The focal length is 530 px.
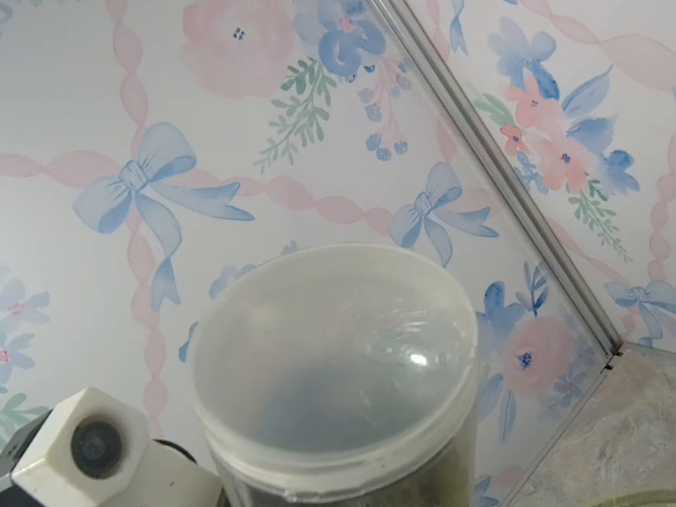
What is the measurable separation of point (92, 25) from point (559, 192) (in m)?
0.61

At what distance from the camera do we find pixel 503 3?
0.60 metres

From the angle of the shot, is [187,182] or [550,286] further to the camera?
[550,286]

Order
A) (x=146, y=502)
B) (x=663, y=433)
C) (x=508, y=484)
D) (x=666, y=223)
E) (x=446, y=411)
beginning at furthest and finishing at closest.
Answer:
1. (x=508, y=484)
2. (x=663, y=433)
3. (x=666, y=223)
4. (x=146, y=502)
5. (x=446, y=411)

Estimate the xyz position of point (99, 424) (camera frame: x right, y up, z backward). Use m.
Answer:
(-0.084, -0.058, -0.217)

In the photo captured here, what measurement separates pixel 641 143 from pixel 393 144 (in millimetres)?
340

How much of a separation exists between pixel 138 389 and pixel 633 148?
0.64 metres

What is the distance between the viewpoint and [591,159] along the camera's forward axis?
63.7 cm

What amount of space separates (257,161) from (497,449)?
1.818 ft

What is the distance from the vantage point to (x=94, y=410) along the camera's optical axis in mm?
217

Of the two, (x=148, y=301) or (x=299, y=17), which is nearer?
(x=148, y=301)

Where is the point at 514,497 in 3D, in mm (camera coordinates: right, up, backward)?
(268, -345, -769)

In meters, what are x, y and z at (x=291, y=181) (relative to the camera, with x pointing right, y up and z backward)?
(-0.055, 0.089, -0.722)

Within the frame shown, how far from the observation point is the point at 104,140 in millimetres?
656

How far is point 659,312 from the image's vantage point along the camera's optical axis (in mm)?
713

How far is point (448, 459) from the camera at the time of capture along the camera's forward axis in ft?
0.53

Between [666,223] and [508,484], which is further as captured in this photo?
[508,484]

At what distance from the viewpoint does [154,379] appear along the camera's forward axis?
2.239ft

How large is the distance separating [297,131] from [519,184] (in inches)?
13.64

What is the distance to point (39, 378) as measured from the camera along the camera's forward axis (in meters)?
0.65

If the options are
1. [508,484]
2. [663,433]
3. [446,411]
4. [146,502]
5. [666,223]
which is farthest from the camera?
[508,484]

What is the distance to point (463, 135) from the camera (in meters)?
0.79

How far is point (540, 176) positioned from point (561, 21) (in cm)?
24.9
